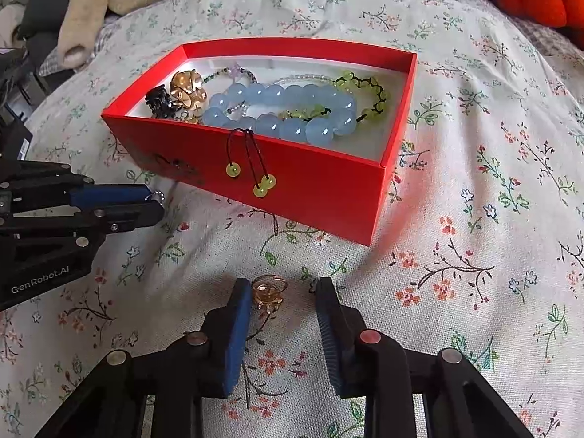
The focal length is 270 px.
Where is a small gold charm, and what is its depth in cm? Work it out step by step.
Position in the image: (267, 288)
Opposite edges: (261, 309), (273, 274)
Size in the image = √((273 − 261)² + (309 − 274)²) = 37 px
True size ≈ 1.7 cm
Distance from the camera = focal length × true size ÷ size in the image = 270 × 1.7 ÷ 37 = 12.4 cm
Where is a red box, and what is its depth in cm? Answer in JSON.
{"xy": [333, 192], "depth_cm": 10.2}
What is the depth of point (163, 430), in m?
0.04
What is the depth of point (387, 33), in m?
0.27
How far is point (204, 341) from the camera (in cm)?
7.5
